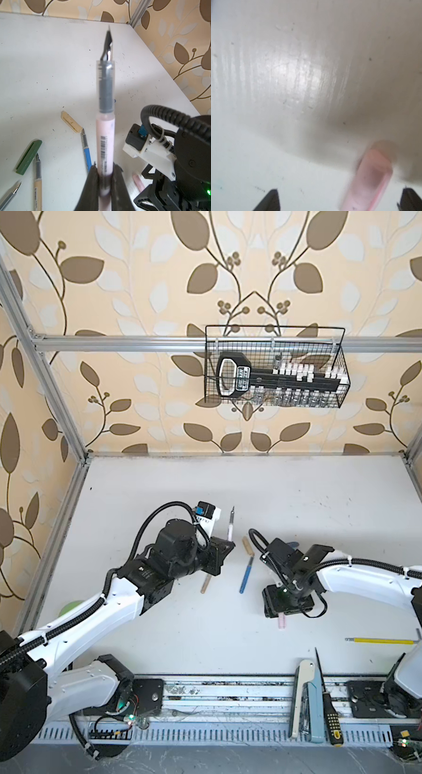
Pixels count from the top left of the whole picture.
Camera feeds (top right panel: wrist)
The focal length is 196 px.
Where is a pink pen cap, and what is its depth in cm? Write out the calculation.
Location: (363, 191)
Edges: (349, 188), (378, 201)
Apparent span = sqrt((378 - 349)^2 + (201 - 188)^2) = 32 px
Physical span ≈ 1.7 cm
Distance from the camera = focal length * physical span / apparent span = 196 * 1.7 / 32 = 10.4 cm
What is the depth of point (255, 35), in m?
0.087
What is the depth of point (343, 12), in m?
0.077
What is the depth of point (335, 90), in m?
0.092
